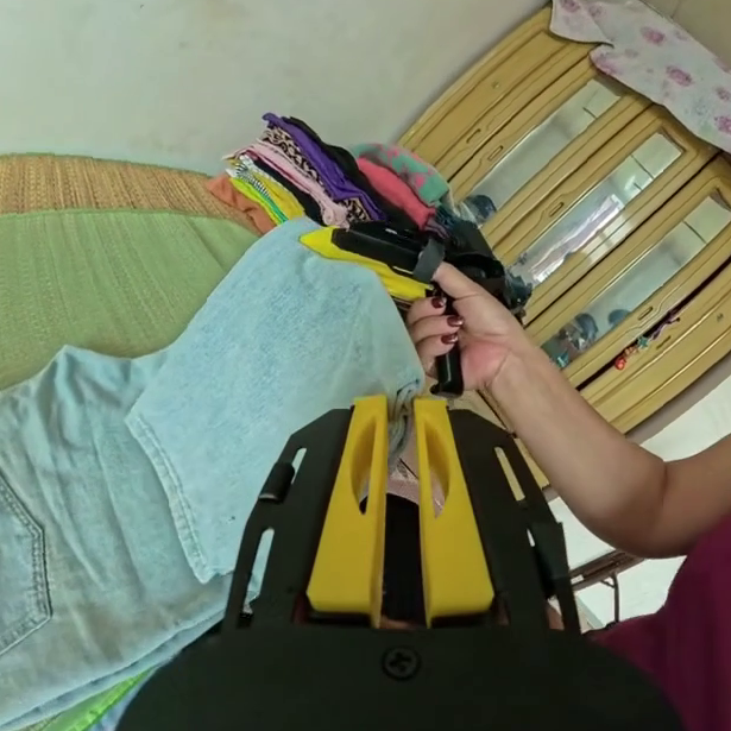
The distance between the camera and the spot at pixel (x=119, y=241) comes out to 81 centimeters.
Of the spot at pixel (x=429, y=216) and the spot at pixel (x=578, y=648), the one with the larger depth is the spot at pixel (x=429, y=216).
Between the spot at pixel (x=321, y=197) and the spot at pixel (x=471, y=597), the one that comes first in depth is the spot at pixel (x=471, y=597).
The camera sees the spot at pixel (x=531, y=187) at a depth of 201 centimeters.
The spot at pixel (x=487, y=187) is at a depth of 215 centimeters.
